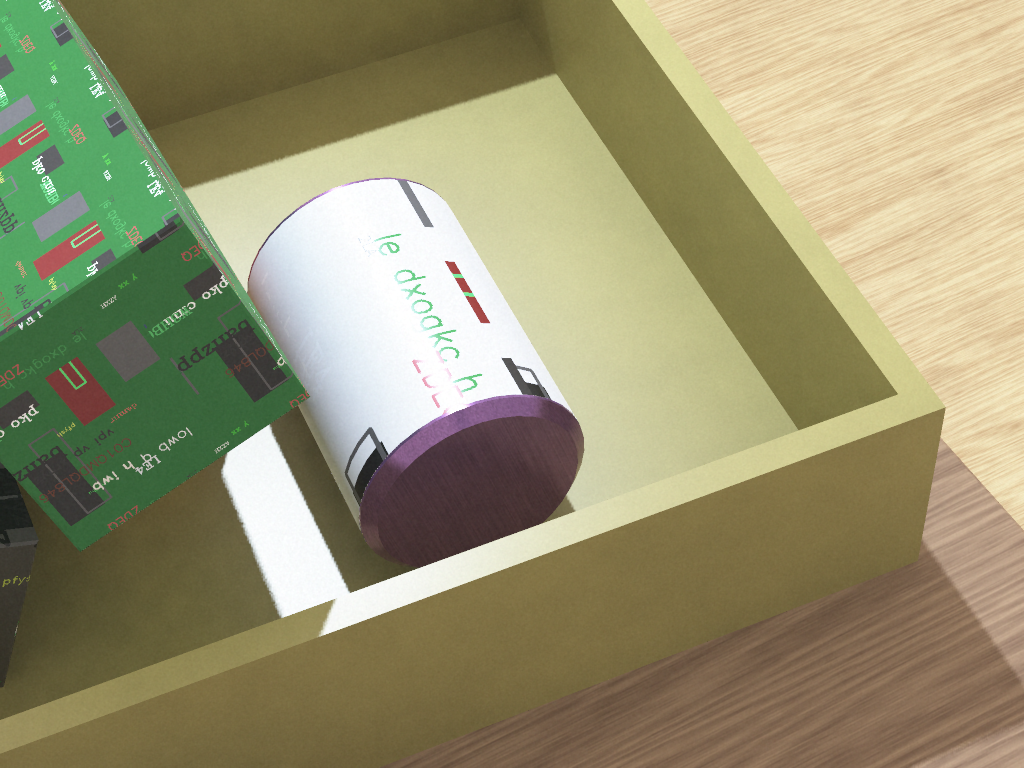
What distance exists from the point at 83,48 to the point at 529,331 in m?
0.189

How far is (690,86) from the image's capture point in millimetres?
773

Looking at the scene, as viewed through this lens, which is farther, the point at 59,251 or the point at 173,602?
the point at 173,602

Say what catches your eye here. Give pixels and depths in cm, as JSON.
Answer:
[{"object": "can", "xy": [414, 372], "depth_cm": 69.2}]

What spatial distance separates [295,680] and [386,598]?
0.111 feet

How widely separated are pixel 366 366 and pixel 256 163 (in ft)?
0.595

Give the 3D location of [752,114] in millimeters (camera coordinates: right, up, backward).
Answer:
(202, 226, -1956)

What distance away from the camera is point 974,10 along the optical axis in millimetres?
2037

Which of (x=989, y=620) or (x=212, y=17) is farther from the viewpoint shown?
(x=212, y=17)

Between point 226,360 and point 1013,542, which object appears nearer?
point 226,360

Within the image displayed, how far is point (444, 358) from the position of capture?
69.4 centimetres

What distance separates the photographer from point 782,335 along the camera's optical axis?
2.476 feet

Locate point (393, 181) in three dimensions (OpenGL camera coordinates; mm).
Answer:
(-38, 65, -749)

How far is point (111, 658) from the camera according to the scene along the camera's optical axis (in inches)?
28.17

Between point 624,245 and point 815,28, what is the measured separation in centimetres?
124.8

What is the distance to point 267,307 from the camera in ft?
2.439

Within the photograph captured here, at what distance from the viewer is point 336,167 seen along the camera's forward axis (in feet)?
2.806

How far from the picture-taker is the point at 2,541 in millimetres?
664
